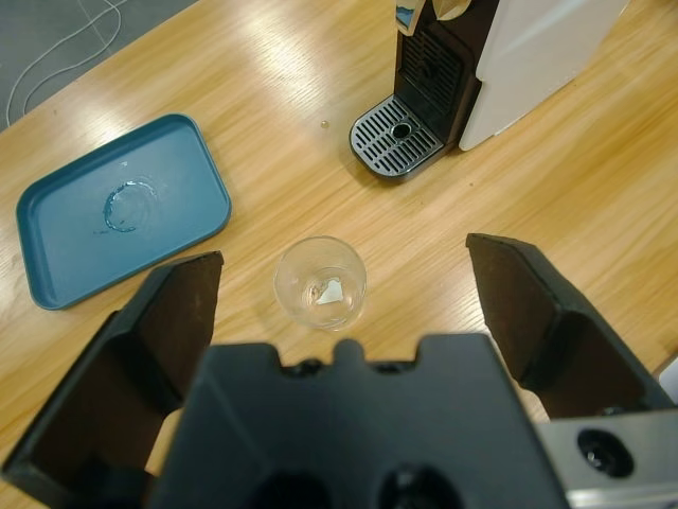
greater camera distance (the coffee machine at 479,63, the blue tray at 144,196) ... The blue tray.
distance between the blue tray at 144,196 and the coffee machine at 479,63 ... 36.2 cm.
